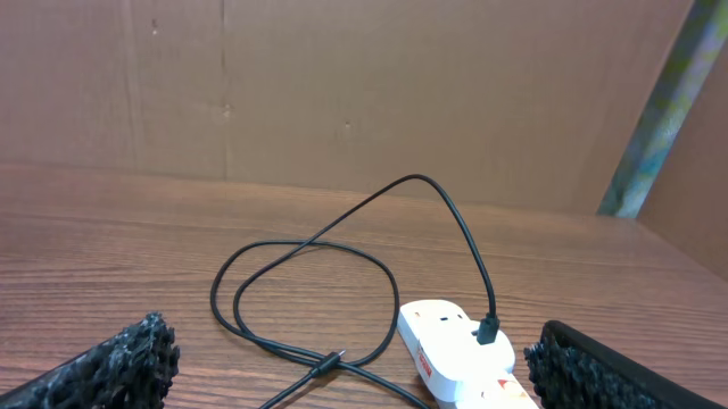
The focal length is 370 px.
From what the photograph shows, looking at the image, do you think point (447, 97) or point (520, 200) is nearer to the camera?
point (447, 97)

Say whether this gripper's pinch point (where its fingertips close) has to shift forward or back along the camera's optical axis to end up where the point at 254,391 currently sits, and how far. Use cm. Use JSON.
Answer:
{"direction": "forward", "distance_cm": 18.3}

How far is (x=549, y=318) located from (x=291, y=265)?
11.27 inches

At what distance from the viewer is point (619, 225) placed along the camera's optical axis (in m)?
0.630

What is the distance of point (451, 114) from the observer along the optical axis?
0.587 metres

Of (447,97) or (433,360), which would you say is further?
(447,97)

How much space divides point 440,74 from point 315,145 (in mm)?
225

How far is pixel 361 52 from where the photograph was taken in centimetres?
54.8

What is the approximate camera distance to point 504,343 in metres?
0.272

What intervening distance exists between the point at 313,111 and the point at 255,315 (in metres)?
0.342

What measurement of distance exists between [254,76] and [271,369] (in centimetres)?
42.8

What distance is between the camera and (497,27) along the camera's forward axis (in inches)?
21.18

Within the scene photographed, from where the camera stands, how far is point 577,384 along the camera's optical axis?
0.079 meters

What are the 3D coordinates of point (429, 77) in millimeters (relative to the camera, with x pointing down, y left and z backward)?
(-191, -105, -565)

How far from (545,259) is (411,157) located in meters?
0.254

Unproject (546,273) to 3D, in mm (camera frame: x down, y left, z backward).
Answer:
(90, -236, -468)

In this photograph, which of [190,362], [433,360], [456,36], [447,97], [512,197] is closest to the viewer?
[433,360]

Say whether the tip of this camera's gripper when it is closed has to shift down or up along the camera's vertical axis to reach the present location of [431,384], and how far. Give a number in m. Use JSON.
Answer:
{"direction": "down", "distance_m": 0.095}

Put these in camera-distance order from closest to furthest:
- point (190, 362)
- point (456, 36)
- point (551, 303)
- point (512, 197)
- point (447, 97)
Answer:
point (190, 362) → point (551, 303) → point (456, 36) → point (447, 97) → point (512, 197)

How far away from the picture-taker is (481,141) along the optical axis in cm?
60.6

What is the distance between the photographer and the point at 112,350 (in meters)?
0.073

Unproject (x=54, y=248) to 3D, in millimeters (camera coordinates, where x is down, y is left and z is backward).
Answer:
(51, 340, -405)

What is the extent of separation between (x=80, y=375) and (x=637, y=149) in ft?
2.512

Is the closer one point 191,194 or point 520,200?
point 191,194

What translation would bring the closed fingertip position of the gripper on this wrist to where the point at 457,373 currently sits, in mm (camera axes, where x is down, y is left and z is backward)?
(82, -66, -156)

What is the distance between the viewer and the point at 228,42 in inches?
21.22

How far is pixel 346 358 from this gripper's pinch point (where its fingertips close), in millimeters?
240
